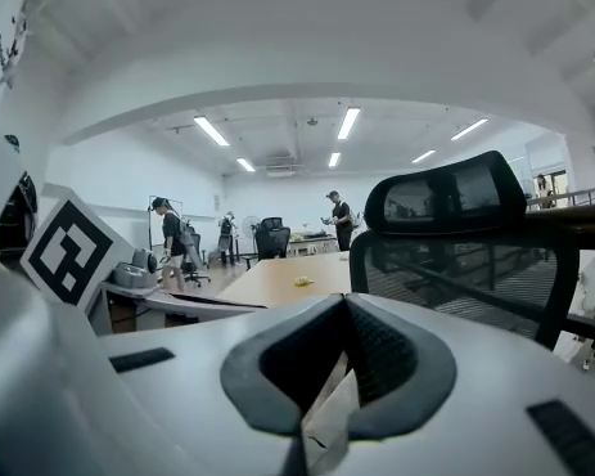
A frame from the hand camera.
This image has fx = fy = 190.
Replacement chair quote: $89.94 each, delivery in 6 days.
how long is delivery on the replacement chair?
6 days
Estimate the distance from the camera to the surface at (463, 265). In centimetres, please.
Depth: 30cm.
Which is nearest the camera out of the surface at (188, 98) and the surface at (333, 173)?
The surface at (188, 98) is nearer.
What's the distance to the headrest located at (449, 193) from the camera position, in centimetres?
That's 33cm.
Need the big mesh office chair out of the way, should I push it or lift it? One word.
Push
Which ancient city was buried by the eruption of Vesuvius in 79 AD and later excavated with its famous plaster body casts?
That was Pompeii.
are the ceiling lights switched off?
No, they're on
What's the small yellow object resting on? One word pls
Table
